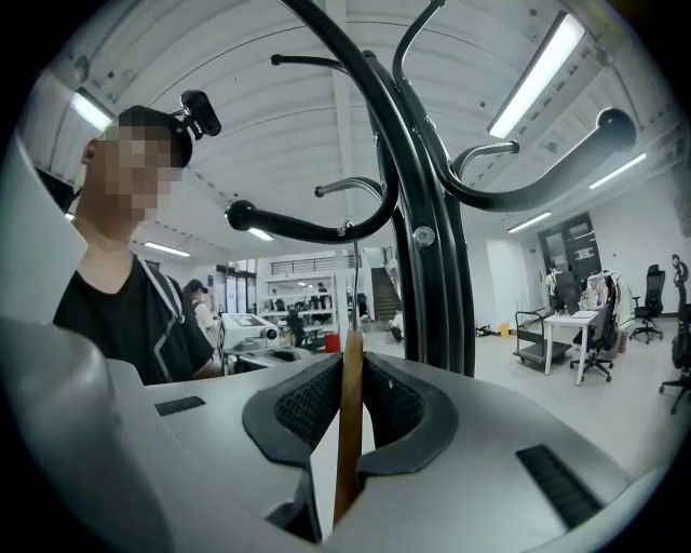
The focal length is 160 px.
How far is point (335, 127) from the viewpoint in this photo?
1.28 meters

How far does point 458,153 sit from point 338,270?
357.5 cm

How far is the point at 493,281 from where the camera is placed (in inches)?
124.00

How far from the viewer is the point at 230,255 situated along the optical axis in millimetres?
4226

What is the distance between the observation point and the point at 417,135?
107 millimetres

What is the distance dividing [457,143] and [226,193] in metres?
3.16

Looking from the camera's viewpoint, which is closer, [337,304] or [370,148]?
[370,148]

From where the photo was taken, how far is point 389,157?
4.68 inches

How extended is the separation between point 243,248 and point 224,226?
1457 mm

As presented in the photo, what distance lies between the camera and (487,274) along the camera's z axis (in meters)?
3.30

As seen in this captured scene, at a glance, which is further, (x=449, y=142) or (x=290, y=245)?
(x=290, y=245)

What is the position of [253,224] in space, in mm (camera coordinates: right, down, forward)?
(-69, -35, 101)

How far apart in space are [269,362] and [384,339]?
14.860 ft

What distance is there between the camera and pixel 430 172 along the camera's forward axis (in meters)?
0.10

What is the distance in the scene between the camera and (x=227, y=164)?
4.762 ft

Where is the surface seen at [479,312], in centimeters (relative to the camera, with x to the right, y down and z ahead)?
(335.8, 99.2, 359.7)
